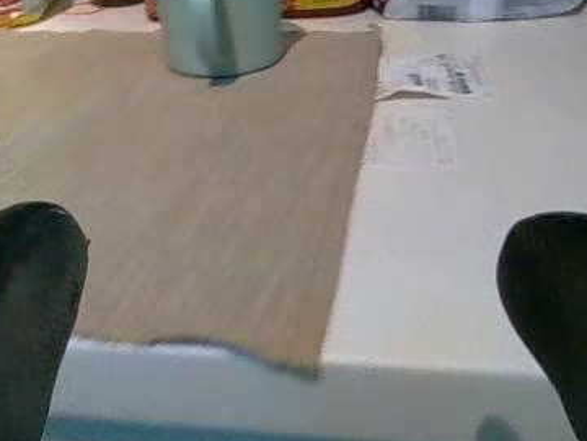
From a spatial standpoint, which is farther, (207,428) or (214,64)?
(214,64)

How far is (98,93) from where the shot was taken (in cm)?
38.9

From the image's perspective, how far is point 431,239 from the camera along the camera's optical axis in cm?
25.3

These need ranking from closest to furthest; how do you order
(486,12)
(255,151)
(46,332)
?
(46,332), (255,151), (486,12)

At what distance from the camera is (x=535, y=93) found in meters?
0.365

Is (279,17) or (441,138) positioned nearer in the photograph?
(441,138)

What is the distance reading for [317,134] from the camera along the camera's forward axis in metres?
0.332

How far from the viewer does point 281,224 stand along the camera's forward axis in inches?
10.32

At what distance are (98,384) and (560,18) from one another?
40.7 centimetres

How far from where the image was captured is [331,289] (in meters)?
0.227

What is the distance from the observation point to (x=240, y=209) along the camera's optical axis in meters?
0.272

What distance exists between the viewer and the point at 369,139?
32.5 centimetres

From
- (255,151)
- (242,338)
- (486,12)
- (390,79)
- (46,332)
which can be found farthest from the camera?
(486,12)

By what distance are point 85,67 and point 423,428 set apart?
12.94 inches

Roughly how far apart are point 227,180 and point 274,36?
0.151 metres

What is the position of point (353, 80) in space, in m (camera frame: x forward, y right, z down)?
(0.389, 0.035, -0.082)

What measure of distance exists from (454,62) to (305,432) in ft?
0.878

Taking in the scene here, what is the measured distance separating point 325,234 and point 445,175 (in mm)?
70

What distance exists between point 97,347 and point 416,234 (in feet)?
0.408

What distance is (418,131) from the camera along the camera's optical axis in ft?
1.091

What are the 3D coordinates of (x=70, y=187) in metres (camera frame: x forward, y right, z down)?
(0.292, -0.100, -0.015)

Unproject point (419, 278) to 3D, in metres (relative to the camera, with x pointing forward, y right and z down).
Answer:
(0.232, 0.043, 0.020)

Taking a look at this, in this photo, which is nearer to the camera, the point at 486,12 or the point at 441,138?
the point at 441,138
